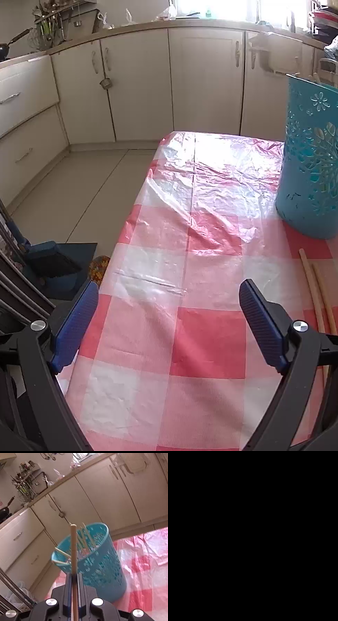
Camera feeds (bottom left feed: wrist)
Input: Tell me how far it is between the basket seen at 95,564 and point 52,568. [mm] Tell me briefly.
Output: The distance separating the basket seen at 95,564 and point 52,568 is roughly 1380 millimetres.
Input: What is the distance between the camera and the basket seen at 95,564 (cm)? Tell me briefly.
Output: From where the picture was taken, the basket seen at 95,564 is about 21.4 centimetres away.
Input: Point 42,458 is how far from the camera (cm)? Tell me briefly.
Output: The distance between the lens and point 42,458 is 156.6 centimetres.
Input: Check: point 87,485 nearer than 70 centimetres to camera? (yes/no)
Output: No
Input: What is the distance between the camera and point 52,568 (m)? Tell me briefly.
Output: Point 52,568 is at a depth of 1.495 metres.
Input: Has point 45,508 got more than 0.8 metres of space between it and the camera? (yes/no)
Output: Yes
